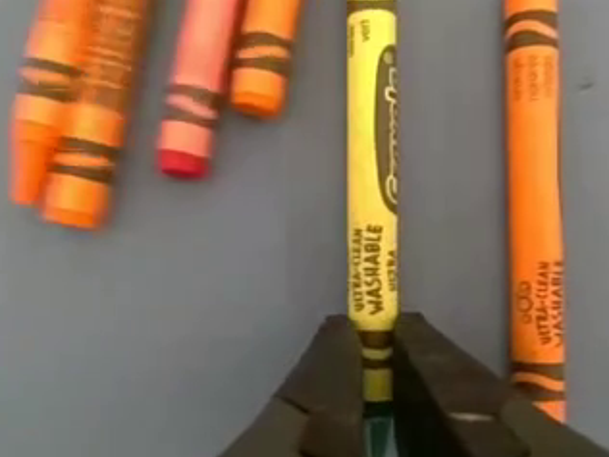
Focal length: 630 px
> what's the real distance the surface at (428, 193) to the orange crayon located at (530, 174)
Estimated: 17 millimetres.
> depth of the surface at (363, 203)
That's 99 millimetres.
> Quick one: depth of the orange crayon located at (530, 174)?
The depth is 102 millimetres.
